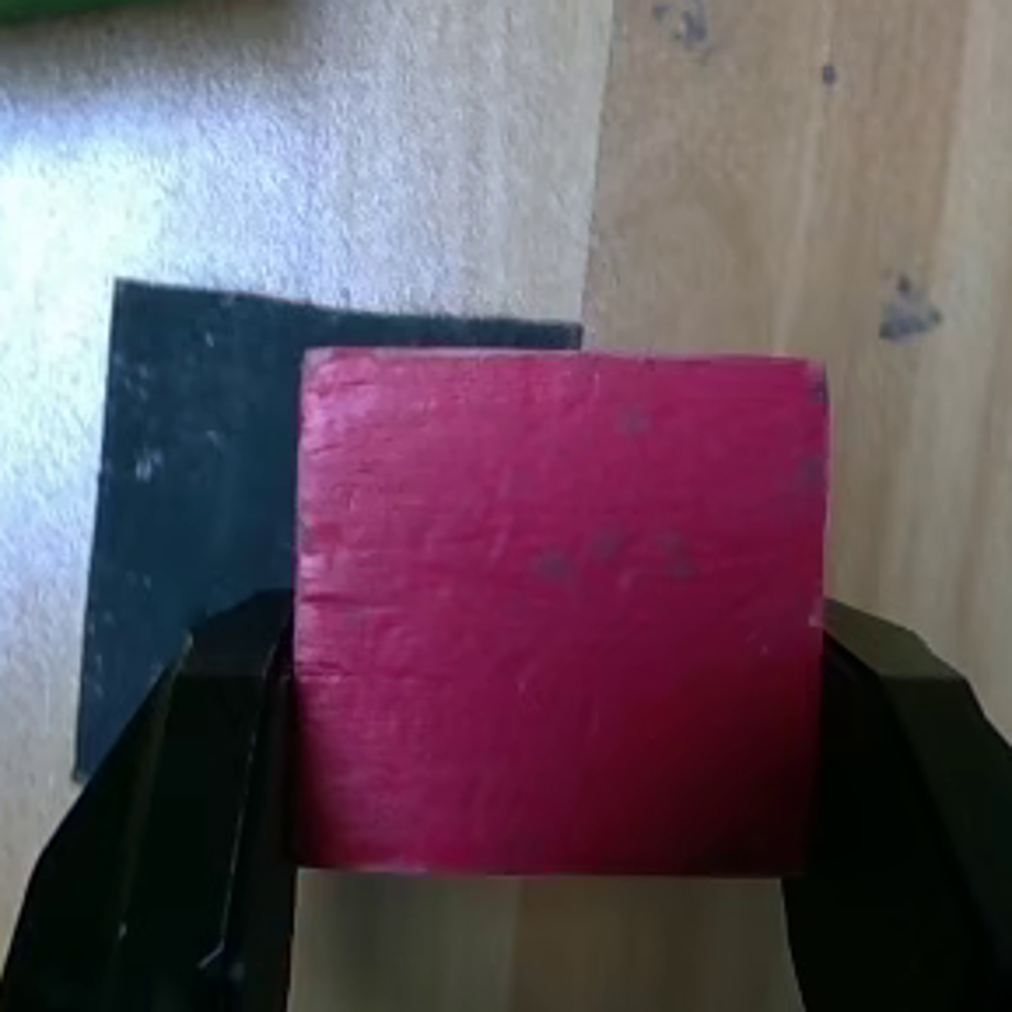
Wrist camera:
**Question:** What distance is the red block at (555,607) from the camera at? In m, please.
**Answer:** about 0.103 m

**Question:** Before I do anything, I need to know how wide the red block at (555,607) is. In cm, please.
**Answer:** about 3.9 cm

